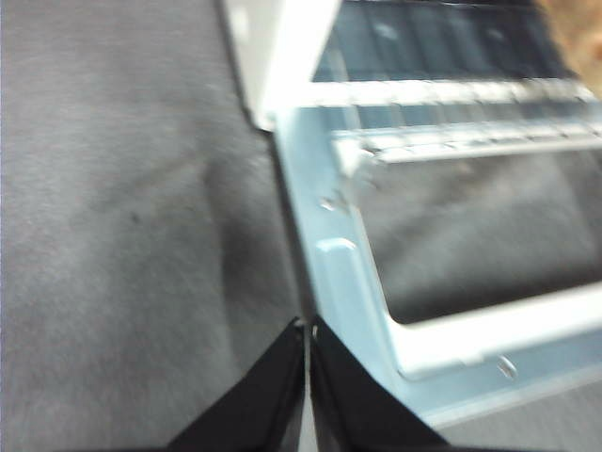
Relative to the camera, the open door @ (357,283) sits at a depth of 19.9 cm.
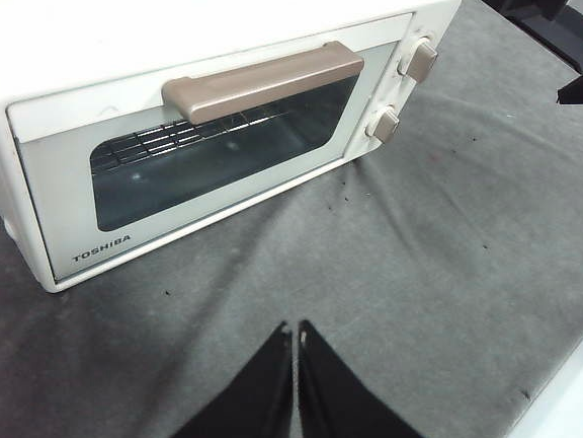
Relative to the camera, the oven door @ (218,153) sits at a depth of 45.7 cm.
